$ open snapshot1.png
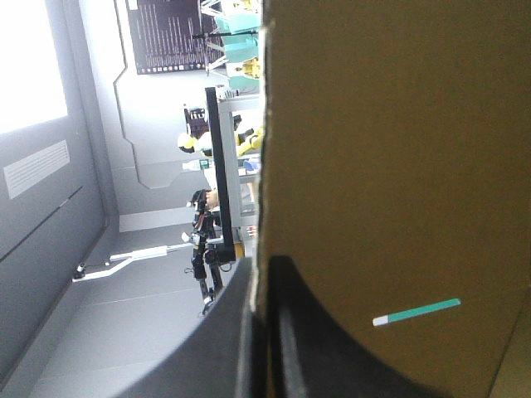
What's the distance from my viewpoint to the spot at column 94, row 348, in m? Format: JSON {"value_m": 3.13}
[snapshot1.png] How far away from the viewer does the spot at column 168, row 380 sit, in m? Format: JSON {"value_m": 0.06}
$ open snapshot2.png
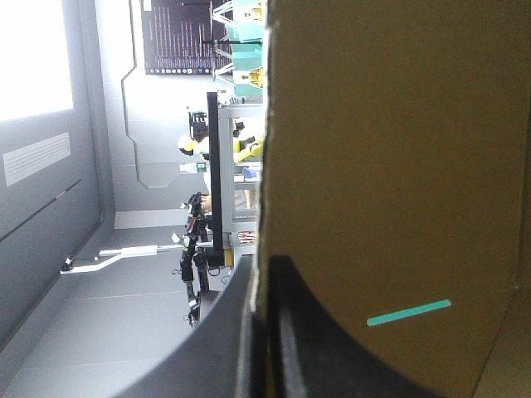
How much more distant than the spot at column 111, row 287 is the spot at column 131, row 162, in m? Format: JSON {"value_m": 0.95}
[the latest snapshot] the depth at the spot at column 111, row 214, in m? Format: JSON {"value_m": 4.82}
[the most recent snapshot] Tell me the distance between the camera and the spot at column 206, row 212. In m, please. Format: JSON {"value_m": 2.21}
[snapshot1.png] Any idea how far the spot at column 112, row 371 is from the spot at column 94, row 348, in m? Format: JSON {"value_m": 0.31}
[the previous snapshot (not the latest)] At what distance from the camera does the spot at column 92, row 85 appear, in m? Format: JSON {"value_m": 4.35}
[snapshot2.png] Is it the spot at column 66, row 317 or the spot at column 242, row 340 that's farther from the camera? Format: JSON {"value": "spot at column 66, row 317"}
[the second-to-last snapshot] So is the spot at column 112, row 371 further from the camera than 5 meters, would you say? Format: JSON {"value": false}
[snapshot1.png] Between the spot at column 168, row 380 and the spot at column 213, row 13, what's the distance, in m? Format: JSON {"value_m": 3.04}
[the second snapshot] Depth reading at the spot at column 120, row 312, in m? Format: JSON {"value_m": 3.42}
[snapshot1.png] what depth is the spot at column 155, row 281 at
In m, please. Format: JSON {"value_m": 3.82}
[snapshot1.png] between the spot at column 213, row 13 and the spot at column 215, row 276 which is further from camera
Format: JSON {"value": "spot at column 213, row 13"}
